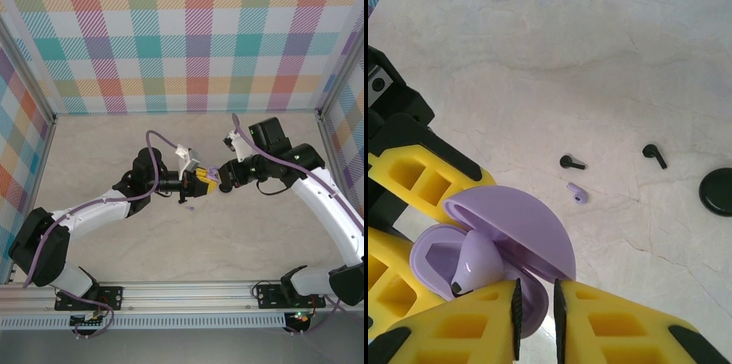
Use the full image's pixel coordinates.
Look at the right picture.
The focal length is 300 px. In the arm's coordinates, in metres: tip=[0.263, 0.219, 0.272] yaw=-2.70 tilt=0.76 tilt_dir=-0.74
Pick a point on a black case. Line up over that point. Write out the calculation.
Black case: pixel (727, 191)
Where the gripper would land: (540, 293)
Error right in the image ≈ 0.113 m
Error up in the image ≈ 0.068 m
Image right, in the arm's axes = (cos(yaw), sin(yaw)) = (cos(-2.70), sin(-2.70)) = (-0.904, -0.427)
Image up, in the arm's axes = (-sin(yaw), cos(yaw)) = (0.427, -0.904)
Move = error right × image right + error up × image up = 0.113 × (-0.904, -0.427) + 0.068 × (0.427, -0.904) = (-0.073, -0.110) m
Goal = tip + move = (0.263, 0.219) + (-0.073, -0.110) = (0.190, 0.109) m
Distance to move = √((-0.073)² + (-0.110)²) = 0.132 m
Already lined up (within 0.02 m)? 0.132 ≥ 0.02, so no
